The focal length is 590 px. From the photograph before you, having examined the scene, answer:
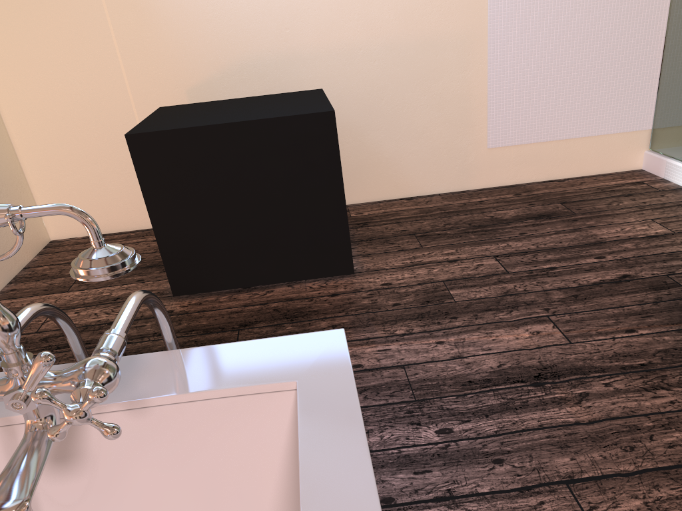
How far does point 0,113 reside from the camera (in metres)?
3.38

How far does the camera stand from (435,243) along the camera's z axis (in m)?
3.07

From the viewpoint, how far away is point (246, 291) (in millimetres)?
2773

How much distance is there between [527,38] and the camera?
3467 mm

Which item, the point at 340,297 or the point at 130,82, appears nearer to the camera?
the point at 340,297

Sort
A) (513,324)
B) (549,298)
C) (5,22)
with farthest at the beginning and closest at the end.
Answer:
(5,22) → (549,298) → (513,324)

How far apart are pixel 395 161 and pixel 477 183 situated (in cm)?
57

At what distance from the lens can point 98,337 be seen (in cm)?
250

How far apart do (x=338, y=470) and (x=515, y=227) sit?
8.79ft

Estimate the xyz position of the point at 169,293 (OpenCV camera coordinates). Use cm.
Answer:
(-82, 7, 284)

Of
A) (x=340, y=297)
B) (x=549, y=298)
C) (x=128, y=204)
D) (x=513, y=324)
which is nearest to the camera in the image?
(x=513, y=324)

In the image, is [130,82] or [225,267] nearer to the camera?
[225,267]

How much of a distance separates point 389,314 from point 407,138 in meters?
1.62

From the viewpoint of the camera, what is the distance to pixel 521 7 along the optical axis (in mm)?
3396

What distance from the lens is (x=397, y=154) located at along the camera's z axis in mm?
3707

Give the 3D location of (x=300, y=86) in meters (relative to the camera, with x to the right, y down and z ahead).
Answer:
(-0.24, -1.14, 3.47)

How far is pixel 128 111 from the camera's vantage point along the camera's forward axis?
3.44 meters

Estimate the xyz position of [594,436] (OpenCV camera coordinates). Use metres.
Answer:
(0.72, 0.45, 1.67)

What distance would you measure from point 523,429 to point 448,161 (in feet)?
7.73

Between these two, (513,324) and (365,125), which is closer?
(513,324)

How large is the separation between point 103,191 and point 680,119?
3.50 metres

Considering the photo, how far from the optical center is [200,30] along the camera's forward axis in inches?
130

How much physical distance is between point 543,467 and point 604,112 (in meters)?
2.85
